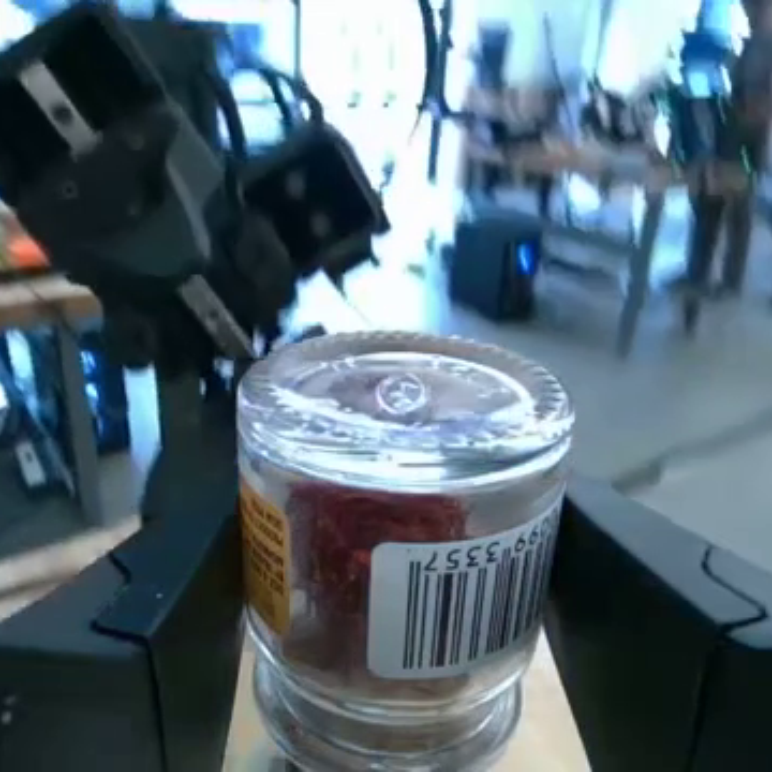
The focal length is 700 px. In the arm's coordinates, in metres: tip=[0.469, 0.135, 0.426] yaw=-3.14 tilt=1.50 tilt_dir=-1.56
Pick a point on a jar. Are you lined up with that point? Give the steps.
Jar: pixel (406, 427)
Going straight down, the gripper lands at: (398, 498)
Offset right in the image ≈ -0.001 m
Offset up in the image ≈ -0.025 m (measured in the arm's xy plane; from this camera angle, the point appears above the landing spot)
Image right, in the arm's axes = (cos(yaw), sin(yaw)) = (cos(-3.14), sin(-3.14)) = (-1.000, -0.002)
Image up, in the arm's axes = (-sin(yaw), cos(yaw)) = (0.002, -1.000)
Move = offset right · image right + offset up · image up = -0.001 · (-1.000, -0.002) + (-0.025) · (0.002, -1.000) = (0.001, 0.025) m
Target = tip + move = (0.469, 0.135) + (0.001, 0.025) = (0.470, 0.160) m
Length of the move = √(0.001² + 0.025²) = 0.025 m
Lined up (within 0.02 m)? 0.025 ≥ 0.02, so no
